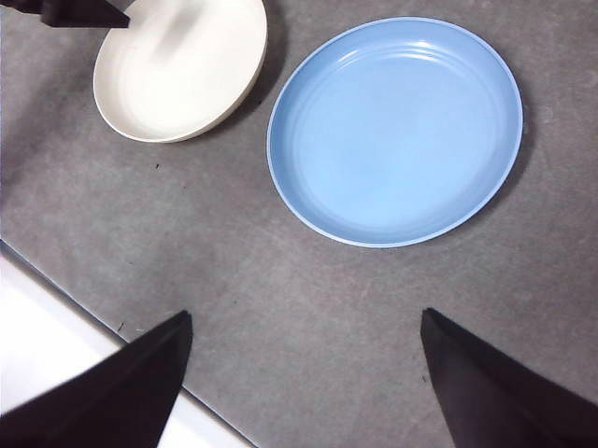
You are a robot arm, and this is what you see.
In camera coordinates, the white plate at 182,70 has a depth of 43.8 cm.
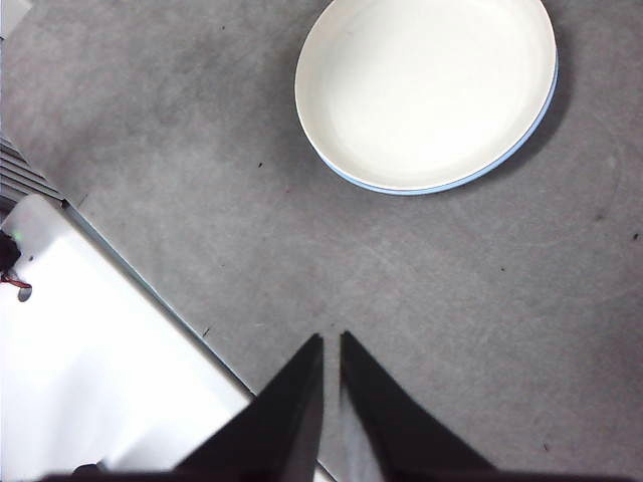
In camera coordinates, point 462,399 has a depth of 30.5 cm.
